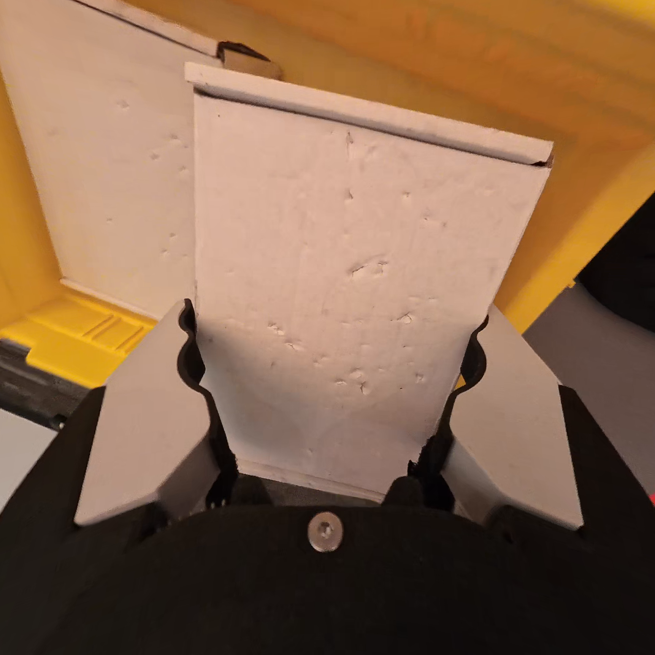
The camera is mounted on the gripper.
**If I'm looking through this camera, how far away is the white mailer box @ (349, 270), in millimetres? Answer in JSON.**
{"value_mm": 106}

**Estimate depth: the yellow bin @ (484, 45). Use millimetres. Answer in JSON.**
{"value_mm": 89}

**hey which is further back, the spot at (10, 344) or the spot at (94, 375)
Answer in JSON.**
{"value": "spot at (10, 344)"}

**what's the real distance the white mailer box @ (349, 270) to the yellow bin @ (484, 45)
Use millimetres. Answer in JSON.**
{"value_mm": 79}

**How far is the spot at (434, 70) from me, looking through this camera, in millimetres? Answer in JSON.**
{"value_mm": 126}

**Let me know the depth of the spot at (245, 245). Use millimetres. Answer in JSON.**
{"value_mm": 107}

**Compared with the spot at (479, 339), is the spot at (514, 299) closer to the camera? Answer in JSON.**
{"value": false}

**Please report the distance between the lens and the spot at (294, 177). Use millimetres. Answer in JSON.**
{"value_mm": 96}

